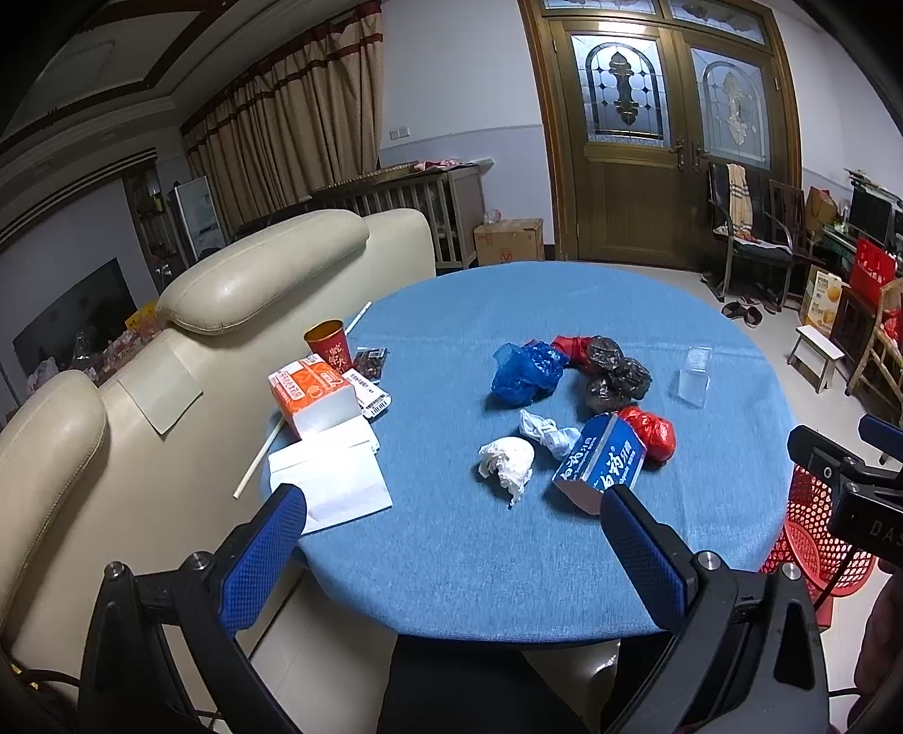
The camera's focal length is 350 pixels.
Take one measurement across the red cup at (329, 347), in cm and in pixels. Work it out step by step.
Physical span ≈ 5.8 cm
Edges: (312, 352), (347, 343)
Span in pixels = √((347 - 312)² + (352 - 343)²) = 36 px
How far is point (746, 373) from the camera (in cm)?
39.2
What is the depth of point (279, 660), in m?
0.62
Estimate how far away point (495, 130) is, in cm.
207.1
